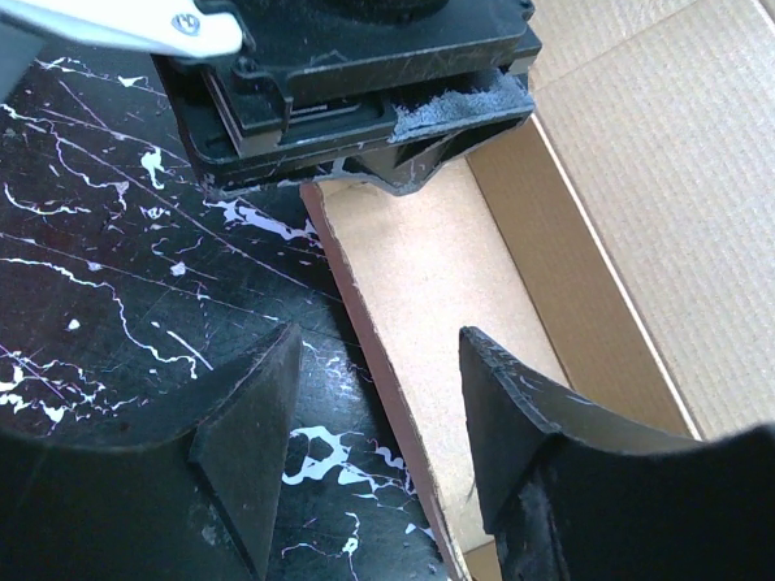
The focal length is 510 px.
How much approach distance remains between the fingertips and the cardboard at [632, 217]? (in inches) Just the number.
2.5
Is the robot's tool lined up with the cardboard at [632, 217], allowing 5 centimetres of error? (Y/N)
N
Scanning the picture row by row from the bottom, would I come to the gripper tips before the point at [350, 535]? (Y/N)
N
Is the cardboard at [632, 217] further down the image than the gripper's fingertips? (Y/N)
N
